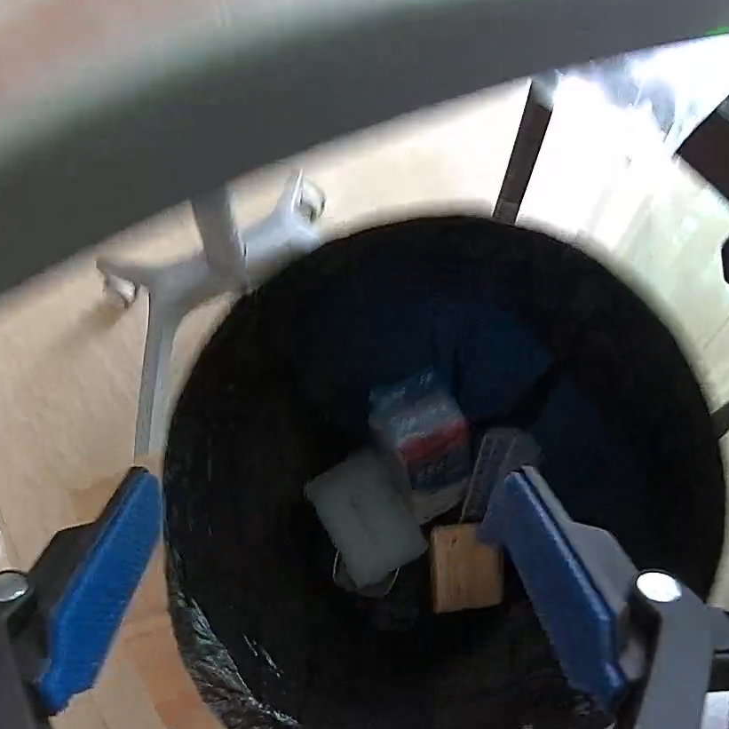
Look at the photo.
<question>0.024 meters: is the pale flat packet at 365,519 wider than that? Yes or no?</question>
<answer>yes</answer>
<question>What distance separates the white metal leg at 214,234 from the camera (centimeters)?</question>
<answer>69.3 centimeters</answer>
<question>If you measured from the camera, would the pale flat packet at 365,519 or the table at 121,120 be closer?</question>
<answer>the table</answer>
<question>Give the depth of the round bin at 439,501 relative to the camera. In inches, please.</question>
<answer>12.8 inches</answer>
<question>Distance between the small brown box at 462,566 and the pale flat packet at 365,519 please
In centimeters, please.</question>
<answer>6.7 centimeters</answer>
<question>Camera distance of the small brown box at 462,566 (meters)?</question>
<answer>0.309 meters</answer>
